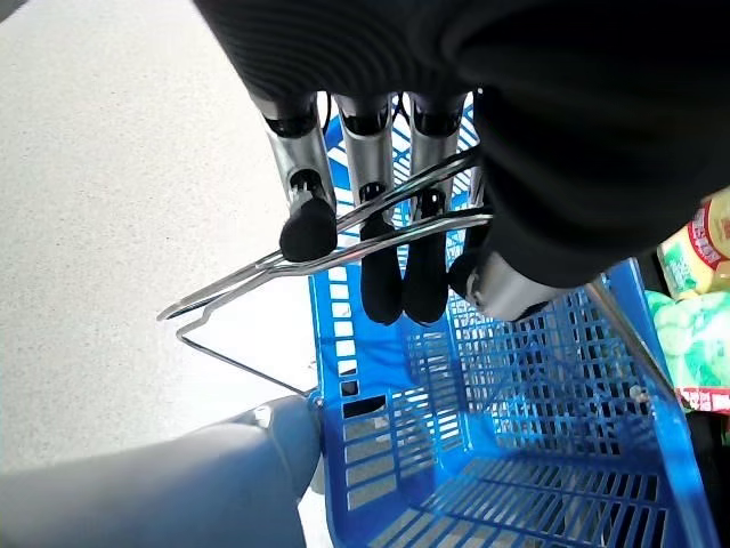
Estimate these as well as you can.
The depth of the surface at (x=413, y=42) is 5.8 centimeters.
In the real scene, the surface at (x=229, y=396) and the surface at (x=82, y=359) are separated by 19.2 centimeters, point to point.
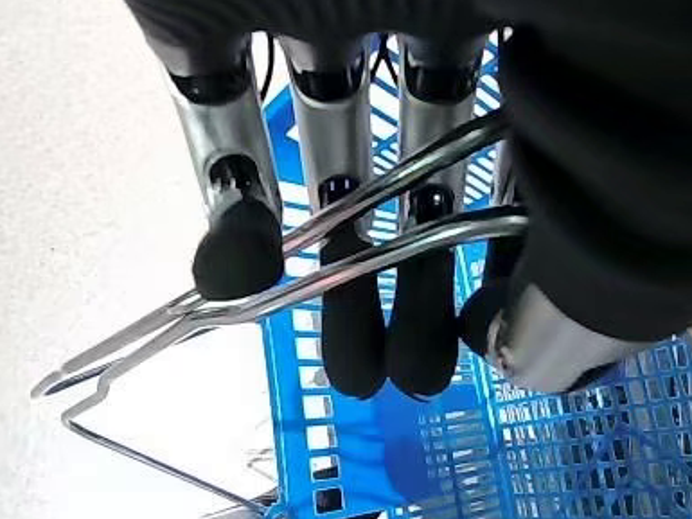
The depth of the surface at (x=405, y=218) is 14.2 centimeters.
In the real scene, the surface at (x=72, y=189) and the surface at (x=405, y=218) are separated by 45.1 centimeters, point to point.
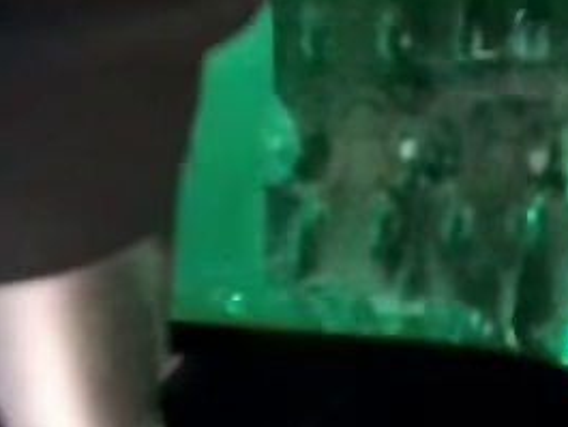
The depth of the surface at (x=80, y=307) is 9.8 centimeters.
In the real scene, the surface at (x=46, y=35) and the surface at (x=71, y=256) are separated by 3.1 centimeters, point to point.
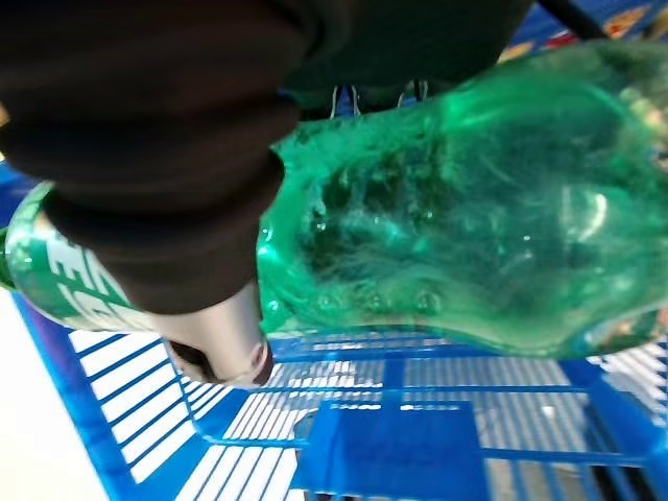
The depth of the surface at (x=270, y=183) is 6.4 centimeters.
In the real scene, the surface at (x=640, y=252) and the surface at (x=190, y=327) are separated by 9.5 centimeters, point to point.
